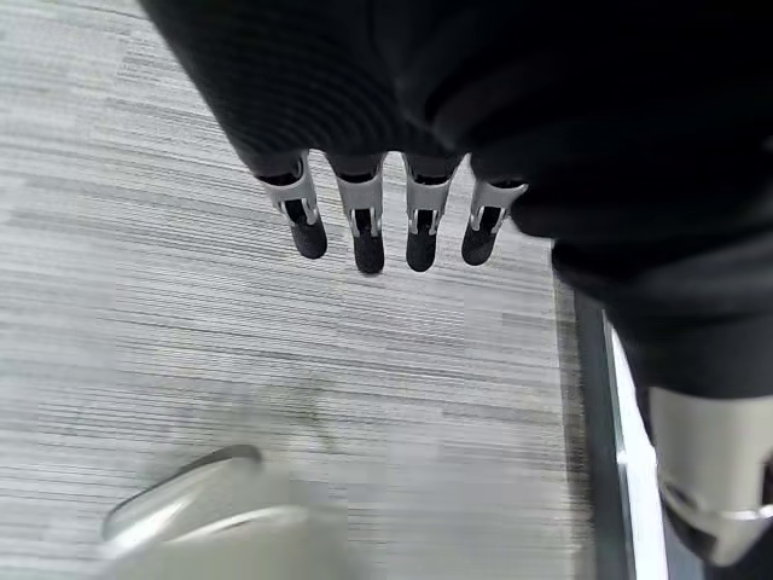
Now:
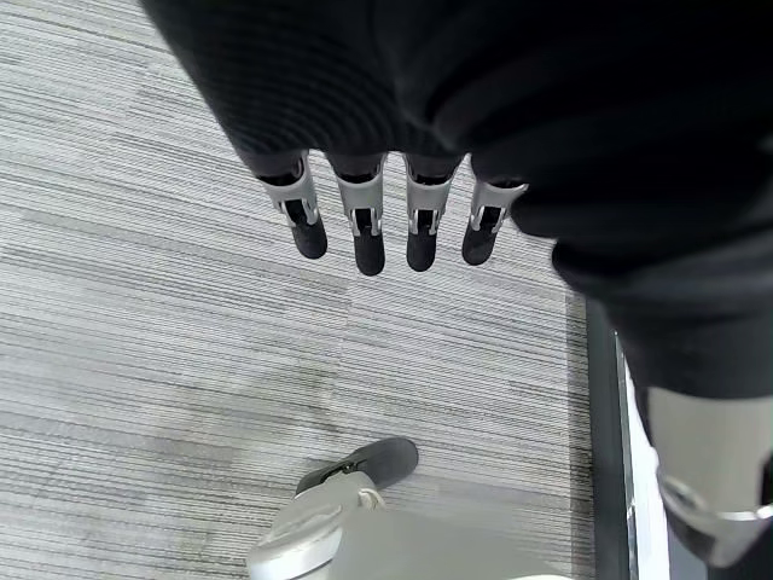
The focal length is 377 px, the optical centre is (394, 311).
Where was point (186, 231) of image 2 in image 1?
[184, 187]
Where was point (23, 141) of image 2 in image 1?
[18, 112]
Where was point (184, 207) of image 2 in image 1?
[179, 165]
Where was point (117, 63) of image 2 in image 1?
[100, 32]
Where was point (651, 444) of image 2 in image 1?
on the gripper
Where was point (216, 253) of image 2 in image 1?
[215, 206]
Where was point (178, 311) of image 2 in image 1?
[183, 261]
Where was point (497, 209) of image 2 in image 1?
on the gripper
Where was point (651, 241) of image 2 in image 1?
on the gripper
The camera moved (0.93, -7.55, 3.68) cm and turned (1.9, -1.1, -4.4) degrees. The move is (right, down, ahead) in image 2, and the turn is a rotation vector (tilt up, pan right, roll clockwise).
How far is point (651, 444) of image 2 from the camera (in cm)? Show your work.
Same point in image 1: it moves with the camera, so can't triangulate
Depth ≈ 8.5 cm
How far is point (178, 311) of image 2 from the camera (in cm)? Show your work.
Same point in image 1: (183, 261)
Lens distortion: small
Without the rotation = (183, 261) rotated by (-1.9, 1.1, 4.4) degrees = (197, 259)
Parallax in y = 259 - 311 = -52 px
Pixels from centre = 259 - 311 = -52 px
Depth = (focal length × move down - pixels from centre × move ahead) / parallax = (377 × (-7.55) - (-52) × 3.68) / (-52) = (-2846.35 - (-191.36)) / (-52) = -2654.99 / (-52) = 51.1 cm
